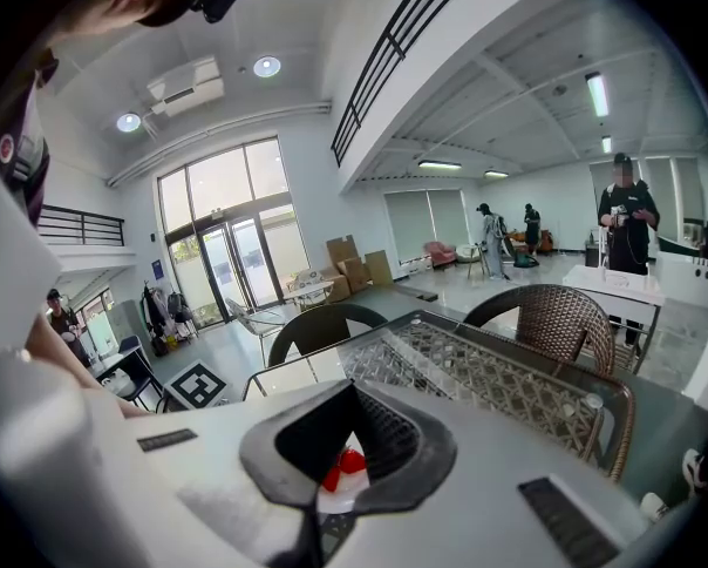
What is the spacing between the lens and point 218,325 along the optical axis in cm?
354.4

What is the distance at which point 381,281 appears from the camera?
13.473 ft

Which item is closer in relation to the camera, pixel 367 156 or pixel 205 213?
pixel 367 156

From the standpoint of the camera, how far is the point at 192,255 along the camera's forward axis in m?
3.196

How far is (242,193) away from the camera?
3352 millimetres

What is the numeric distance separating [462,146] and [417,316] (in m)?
3.805

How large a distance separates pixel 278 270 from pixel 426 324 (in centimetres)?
394.5

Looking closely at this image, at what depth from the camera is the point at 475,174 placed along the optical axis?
3.852 meters

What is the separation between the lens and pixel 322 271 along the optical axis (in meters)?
3.666

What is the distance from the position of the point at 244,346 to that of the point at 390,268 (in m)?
3.526

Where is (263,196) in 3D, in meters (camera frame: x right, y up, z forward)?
(-2.017, 1.959, 3.503)

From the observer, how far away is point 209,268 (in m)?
3.363

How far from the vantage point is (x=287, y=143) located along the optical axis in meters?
3.253

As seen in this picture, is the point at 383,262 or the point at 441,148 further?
the point at 383,262

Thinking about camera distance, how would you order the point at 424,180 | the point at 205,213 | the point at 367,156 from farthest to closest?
the point at 424,180 → the point at 205,213 → the point at 367,156

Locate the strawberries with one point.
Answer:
(351, 461)

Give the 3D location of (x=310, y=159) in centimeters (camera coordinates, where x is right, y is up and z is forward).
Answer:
(-97.7, 278.6, 345.6)

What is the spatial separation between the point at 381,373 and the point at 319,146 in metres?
4.632
